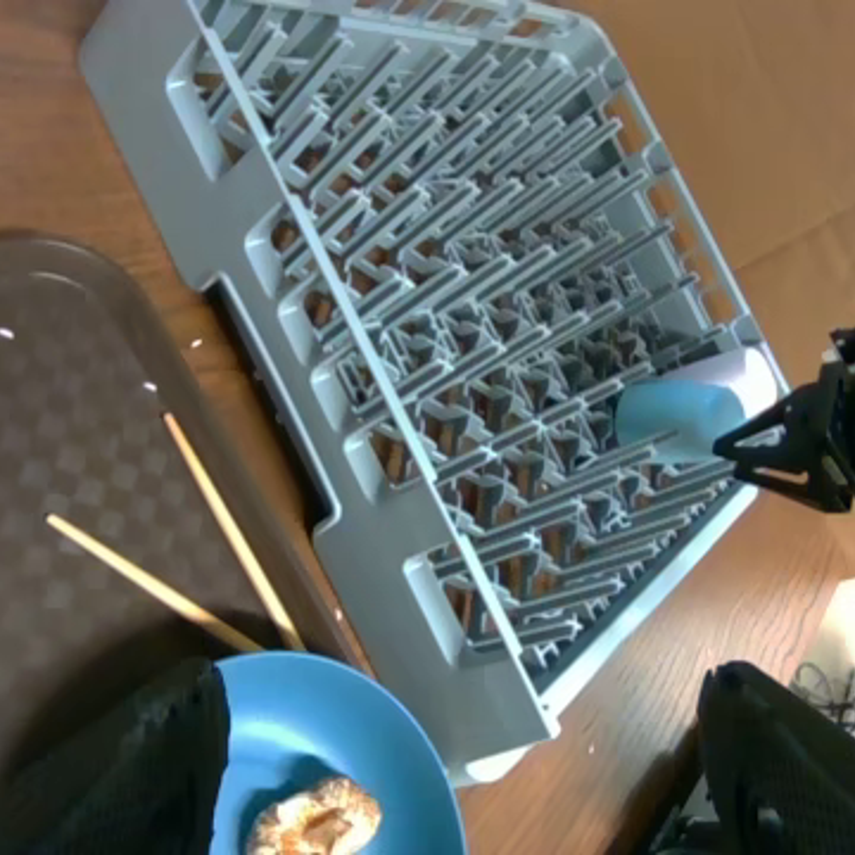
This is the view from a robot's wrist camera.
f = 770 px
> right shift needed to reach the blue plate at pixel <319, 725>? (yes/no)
no
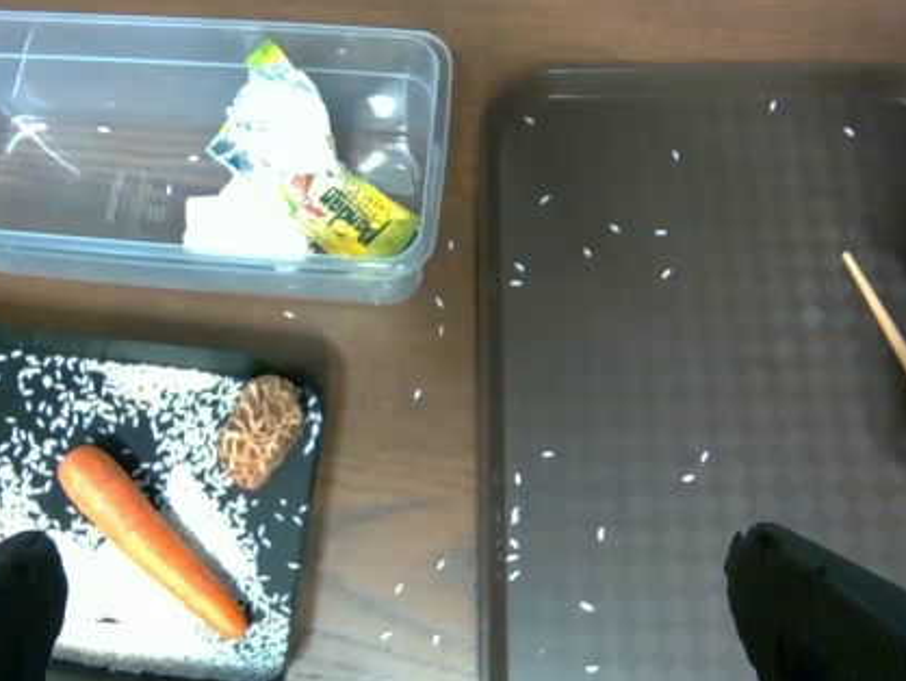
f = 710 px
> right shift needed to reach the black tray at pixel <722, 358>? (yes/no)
yes
